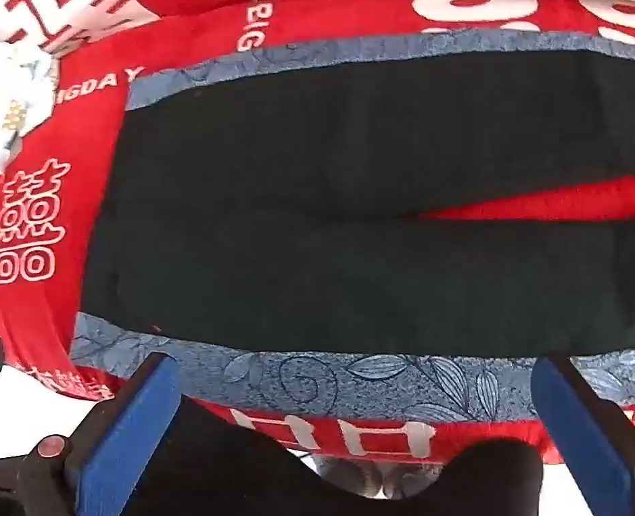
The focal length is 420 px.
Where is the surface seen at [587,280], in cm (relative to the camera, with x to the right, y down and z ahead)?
(19.9, 2.0, 26.4)

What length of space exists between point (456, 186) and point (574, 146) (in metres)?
0.110

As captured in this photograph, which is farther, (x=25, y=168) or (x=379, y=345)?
(x=25, y=168)

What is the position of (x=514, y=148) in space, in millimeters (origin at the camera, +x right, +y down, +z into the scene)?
(161, -89, 307)

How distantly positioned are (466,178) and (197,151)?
0.266 metres

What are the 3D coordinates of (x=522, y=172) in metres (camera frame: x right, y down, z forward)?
(0.163, -0.067, 0.300)

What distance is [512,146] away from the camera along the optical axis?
1.011 feet

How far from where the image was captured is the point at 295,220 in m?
0.347

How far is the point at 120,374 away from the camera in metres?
0.394

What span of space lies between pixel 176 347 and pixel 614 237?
39.4cm

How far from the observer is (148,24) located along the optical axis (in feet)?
1.683

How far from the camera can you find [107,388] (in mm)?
451

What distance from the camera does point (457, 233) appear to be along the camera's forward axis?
30.1 cm

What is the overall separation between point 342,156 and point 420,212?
0.085 meters

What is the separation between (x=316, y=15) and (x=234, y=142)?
0.181m

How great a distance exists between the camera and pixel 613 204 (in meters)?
0.281

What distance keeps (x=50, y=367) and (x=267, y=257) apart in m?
0.390

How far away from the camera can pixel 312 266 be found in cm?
33.1

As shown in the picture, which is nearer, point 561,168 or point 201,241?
point 561,168

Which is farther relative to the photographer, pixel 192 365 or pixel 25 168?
pixel 25 168

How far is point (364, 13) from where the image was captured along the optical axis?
1.309 feet

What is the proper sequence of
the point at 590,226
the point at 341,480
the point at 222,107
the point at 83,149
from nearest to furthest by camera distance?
1. the point at 590,226
2. the point at 222,107
3. the point at 83,149
4. the point at 341,480

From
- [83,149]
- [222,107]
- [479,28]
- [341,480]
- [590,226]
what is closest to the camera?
[590,226]
